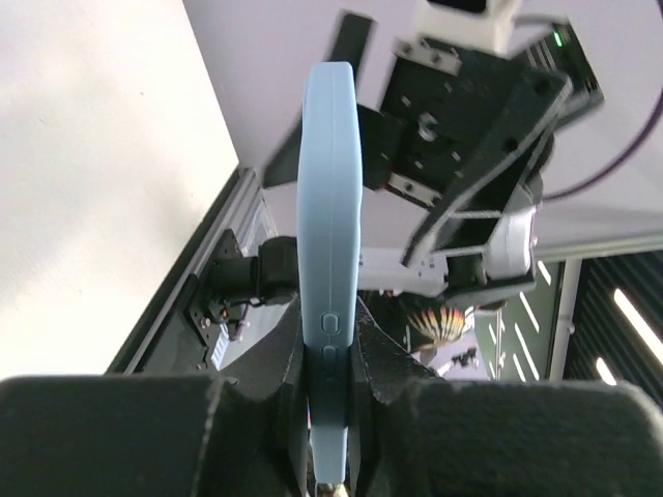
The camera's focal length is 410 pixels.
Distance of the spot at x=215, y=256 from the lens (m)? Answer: 0.585 m
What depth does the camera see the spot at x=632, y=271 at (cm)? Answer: 304.7 cm
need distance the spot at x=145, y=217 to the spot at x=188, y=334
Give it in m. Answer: 0.150 m
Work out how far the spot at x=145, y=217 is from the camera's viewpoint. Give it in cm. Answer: 44.6 cm
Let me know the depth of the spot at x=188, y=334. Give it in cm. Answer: 49.6 cm
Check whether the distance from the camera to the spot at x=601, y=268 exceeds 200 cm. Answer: yes
